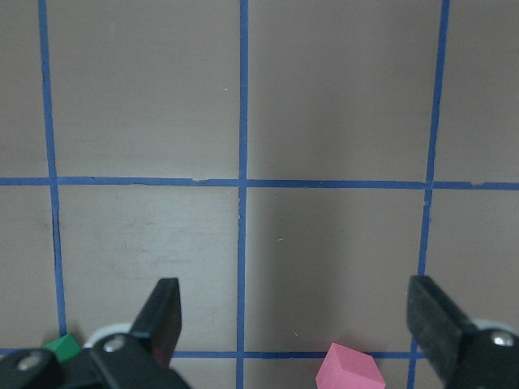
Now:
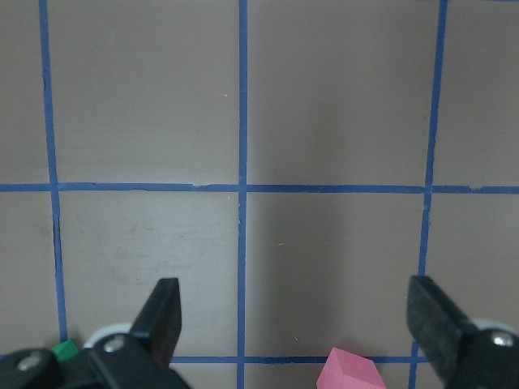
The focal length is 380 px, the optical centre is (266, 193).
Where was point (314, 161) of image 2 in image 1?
[314, 156]
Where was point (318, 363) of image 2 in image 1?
[317, 358]
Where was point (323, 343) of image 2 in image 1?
[323, 338]
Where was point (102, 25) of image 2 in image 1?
[101, 18]
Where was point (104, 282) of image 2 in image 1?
[103, 276]
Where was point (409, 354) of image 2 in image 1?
[408, 350]
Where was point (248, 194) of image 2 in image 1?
[248, 189]
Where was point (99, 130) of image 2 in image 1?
[98, 124]
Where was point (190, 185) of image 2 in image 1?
[190, 179]
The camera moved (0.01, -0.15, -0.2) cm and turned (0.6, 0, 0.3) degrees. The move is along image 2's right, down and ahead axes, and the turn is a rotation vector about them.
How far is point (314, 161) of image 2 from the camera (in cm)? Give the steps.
In image 1: (314, 156)
Lens distortion: small
Without the rotation = (314, 156) rotated by (-0.6, 0, -0.3) degrees = (314, 160)
Disparity in y = 160 - 161 = -1 px, too small to triangulate
Depth ≈ 48.1 cm
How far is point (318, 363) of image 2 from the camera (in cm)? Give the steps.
In image 1: (317, 358)
Lens distortion: small
Without the rotation = (317, 358) rotated by (-0.6, 0, -0.3) degrees = (318, 362)
Disparity in y = 362 - 363 = -1 px, too small to triangulate
Depth ≈ 52.1 cm
